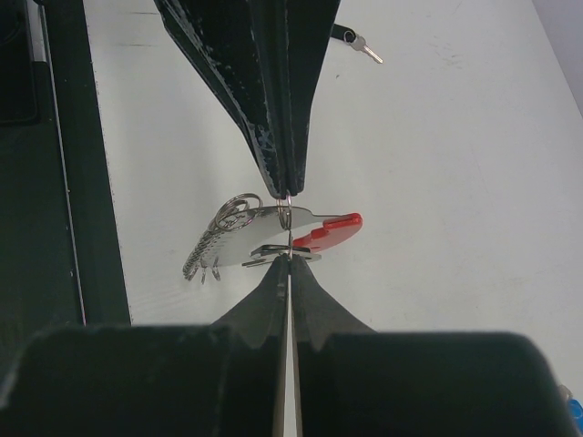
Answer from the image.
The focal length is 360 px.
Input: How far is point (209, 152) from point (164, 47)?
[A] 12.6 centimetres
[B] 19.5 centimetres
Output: [A]
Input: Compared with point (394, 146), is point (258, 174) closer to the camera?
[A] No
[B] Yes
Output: [B]
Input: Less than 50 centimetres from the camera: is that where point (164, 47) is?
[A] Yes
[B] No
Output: [A]
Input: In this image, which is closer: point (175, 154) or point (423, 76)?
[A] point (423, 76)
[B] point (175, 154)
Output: [B]
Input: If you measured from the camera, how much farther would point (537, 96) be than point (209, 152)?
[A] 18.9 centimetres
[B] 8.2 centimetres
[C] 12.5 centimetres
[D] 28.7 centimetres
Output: [A]
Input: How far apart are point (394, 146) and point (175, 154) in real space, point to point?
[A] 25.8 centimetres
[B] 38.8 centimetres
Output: [A]
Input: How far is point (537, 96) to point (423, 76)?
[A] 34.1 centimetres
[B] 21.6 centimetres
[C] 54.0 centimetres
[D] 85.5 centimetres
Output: [B]
